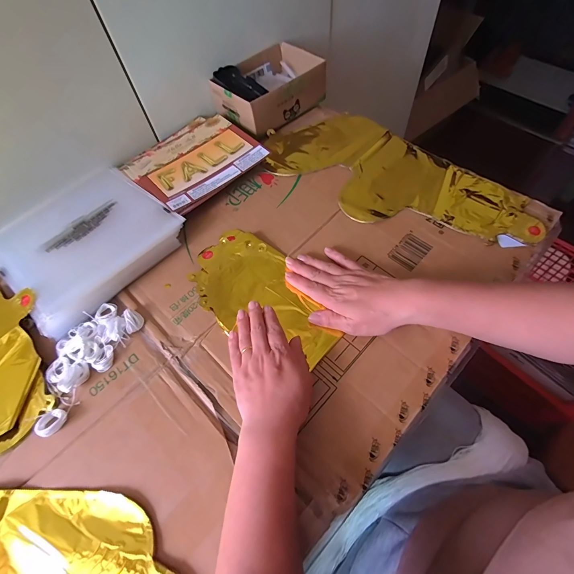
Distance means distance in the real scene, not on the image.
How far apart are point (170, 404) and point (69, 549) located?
150 mm

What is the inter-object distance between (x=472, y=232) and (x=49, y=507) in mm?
610

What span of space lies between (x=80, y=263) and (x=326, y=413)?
391 millimetres

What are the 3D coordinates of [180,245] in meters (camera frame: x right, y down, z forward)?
(-0.160, -0.063, 0.480)

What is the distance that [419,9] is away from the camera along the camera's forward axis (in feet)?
4.405

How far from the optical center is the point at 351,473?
0.327 meters

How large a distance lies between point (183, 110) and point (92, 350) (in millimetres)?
460

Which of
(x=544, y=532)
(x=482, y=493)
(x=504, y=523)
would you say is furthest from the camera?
(x=482, y=493)

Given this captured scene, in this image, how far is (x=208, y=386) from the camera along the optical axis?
1.234ft

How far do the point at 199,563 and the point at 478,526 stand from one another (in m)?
0.281

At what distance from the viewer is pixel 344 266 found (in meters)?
0.426

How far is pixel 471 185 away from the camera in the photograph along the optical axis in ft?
1.622

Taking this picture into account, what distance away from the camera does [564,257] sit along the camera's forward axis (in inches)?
31.39

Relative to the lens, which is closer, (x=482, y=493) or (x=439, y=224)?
(x=482, y=493)

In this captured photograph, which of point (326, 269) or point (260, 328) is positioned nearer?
point (260, 328)

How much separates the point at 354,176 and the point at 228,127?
0.256m

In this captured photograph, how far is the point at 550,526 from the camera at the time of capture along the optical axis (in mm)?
214

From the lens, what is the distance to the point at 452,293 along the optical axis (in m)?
0.343

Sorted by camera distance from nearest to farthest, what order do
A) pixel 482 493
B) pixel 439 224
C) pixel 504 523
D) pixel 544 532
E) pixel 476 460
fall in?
1. pixel 544 532
2. pixel 504 523
3. pixel 482 493
4. pixel 476 460
5. pixel 439 224

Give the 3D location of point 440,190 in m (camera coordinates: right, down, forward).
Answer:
(0.237, -0.148, 0.492)

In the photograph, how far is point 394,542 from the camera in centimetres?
37.2

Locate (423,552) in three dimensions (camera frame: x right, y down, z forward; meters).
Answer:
(0.146, 0.282, 0.340)

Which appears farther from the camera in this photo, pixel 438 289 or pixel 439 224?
pixel 439 224
